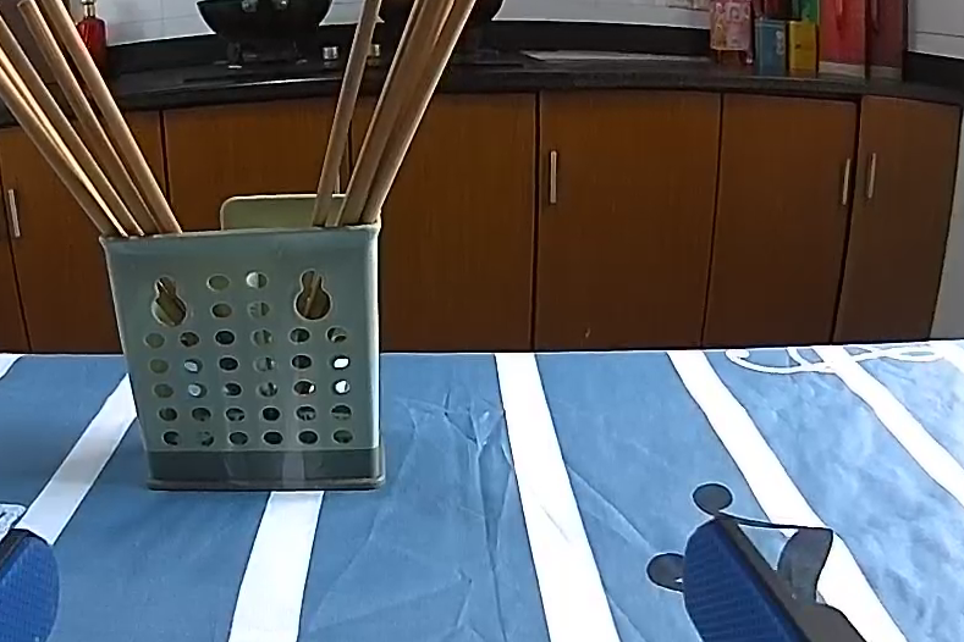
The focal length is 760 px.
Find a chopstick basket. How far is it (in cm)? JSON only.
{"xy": [248, 328], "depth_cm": 36.2}
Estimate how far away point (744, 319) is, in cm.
164.2
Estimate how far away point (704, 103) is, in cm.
146.0
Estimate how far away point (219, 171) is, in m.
1.502
